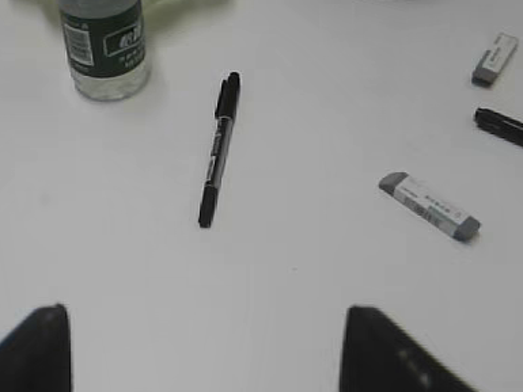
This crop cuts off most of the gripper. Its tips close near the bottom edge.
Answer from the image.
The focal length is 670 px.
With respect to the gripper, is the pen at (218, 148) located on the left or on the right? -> right
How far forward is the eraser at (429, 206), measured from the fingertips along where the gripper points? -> about 28.3 cm
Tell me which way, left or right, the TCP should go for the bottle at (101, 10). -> left
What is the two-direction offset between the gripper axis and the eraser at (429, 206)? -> right 14.5 cm; down 9.2 cm
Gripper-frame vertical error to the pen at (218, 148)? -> down 7.0 cm
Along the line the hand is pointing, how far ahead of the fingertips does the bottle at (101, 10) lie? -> about 35.0 cm
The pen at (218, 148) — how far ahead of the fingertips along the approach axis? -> about 33.3 cm
